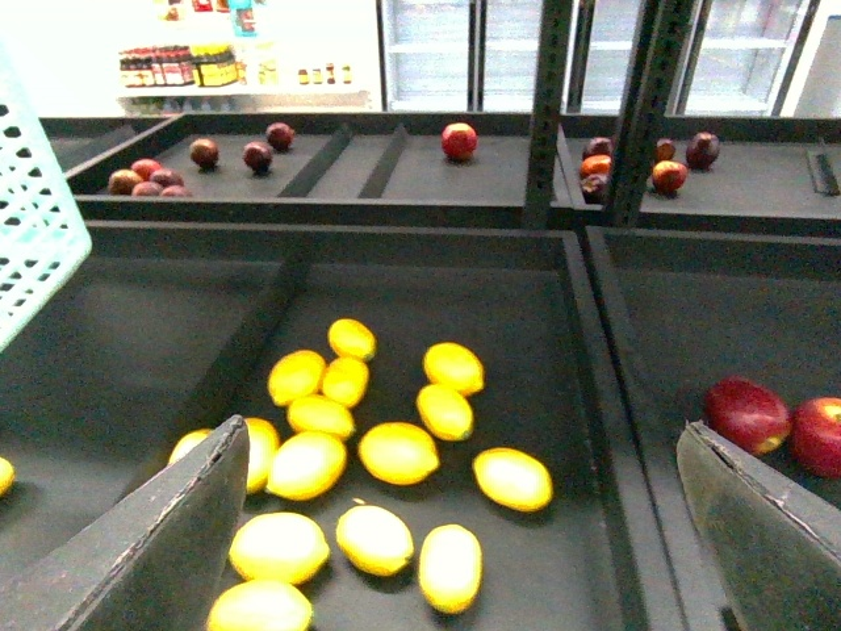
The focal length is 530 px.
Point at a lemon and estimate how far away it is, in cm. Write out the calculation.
Pixel: (398, 452)
Endpoints: (359, 453), (436, 453)
Apparent size = 436 − 359 = 77 px
True size ≈ 8.6 cm
Distance = focal length × true size / apparent size = 530 × 8.6 / 77 = 59.2 cm
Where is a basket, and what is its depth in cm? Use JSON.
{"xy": [45, 239], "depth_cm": 40.8}
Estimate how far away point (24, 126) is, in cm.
36.8
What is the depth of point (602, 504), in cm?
54.4
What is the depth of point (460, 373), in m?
0.681
